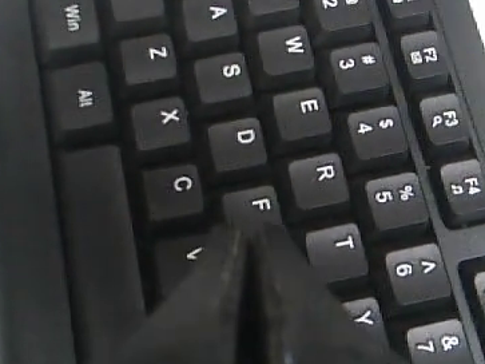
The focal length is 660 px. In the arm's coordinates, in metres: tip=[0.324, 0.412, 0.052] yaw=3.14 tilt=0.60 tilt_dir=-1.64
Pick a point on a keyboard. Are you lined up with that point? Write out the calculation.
Keyboard: at (246, 50)
Spot straight below the gripper: (234, 302)
Error right in the image ≈ 0.003 m
Error up in the image ≈ 0.069 m
Image right, in the arm's axes = (cos(yaw), sin(yaw)) = (cos(3.14), sin(3.14)) = (-1.000, 0.002)
Image up, in the arm's axes = (-sin(yaw), cos(yaw)) = (-0.002, -1.000)
Move = error right · image right + error up · image up = 0.003 · (-1.000, 0.002) + 0.069 · (-0.002, -1.000) = (-0.003, -0.069) m
New position = tip + move = (0.324, 0.412) + (-0.003, -0.069) = (0.321, 0.343) m
Length of the move = √((-0.003)² + (-0.069)²) = 0.069 m
Lined up (within 0.02 m)? 0.069 ≥ 0.02, so no
